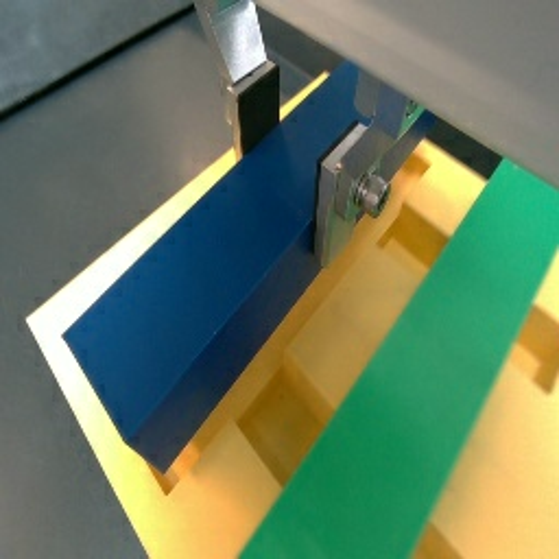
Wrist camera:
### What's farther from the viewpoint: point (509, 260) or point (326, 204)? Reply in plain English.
Point (509, 260), by depth.

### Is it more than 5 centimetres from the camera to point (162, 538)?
yes

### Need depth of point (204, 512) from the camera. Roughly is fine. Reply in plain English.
Roughly 13 centimetres.

